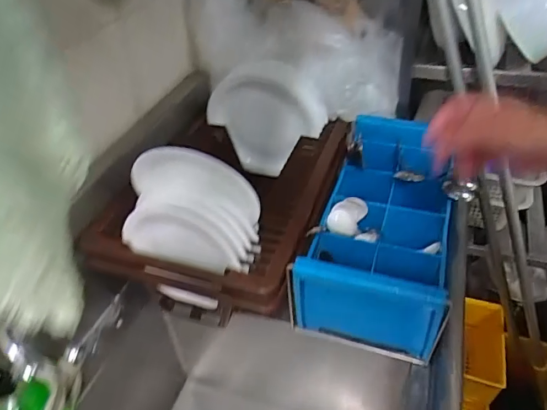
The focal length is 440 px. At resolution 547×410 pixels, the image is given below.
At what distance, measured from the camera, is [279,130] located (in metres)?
0.949

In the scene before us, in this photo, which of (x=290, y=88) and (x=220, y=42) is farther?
(x=220, y=42)

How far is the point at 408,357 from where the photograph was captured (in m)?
0.667

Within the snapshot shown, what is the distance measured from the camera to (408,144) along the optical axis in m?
0.855

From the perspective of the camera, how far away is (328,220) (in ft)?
2.554

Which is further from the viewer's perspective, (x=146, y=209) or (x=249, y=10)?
(x=249, y=10)

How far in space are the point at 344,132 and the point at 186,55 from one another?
42.8cm

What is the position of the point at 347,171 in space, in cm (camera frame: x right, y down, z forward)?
(13.2, -6.1, 79.6)

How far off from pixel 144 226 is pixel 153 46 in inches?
21.69

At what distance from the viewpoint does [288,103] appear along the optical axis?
864 millimetres

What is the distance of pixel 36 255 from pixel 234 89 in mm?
712

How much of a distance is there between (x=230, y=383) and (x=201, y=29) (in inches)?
35.11

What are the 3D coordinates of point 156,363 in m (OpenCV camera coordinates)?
(-0.255, 0.347, 0.972)

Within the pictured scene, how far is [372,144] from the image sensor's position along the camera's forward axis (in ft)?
2.763

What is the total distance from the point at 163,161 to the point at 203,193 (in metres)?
0.072

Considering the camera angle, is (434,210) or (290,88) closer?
(434,210)

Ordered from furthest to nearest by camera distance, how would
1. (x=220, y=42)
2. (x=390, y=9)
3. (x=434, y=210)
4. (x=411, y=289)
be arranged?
(x=220, y=42), (x=390, y=9), (x=434, y=210), (x=411, y=289)

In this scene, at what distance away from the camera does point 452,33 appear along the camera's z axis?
81.0cm

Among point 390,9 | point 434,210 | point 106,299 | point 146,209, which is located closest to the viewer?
point 146,209

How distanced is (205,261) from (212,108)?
35.4cm

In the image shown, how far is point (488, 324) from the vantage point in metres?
1.179

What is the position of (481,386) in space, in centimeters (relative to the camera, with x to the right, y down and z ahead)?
(47.9, 41.8, 102.0)

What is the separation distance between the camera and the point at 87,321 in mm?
846
